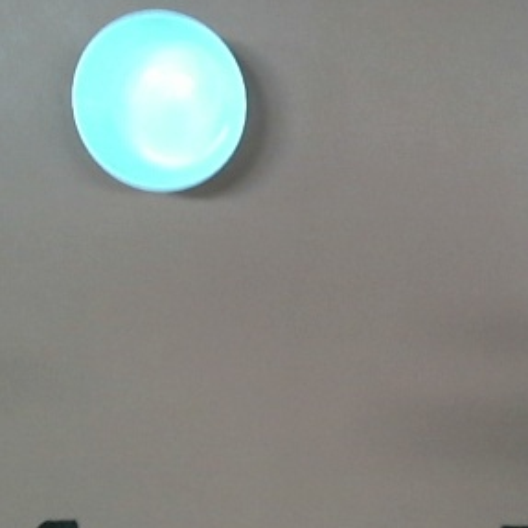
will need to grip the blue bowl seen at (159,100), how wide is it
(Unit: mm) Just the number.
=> 121
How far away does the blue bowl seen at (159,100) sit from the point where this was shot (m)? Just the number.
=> 0.524
